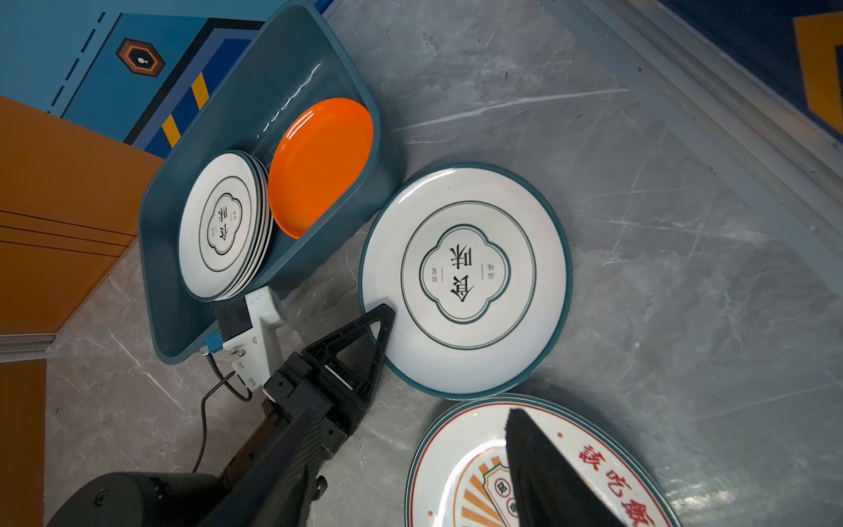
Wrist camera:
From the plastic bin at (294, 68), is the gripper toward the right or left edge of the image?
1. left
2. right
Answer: 2. right
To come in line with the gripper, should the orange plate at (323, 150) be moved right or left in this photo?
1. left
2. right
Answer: 2. right
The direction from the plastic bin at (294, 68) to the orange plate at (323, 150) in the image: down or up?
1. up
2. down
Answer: 2. down
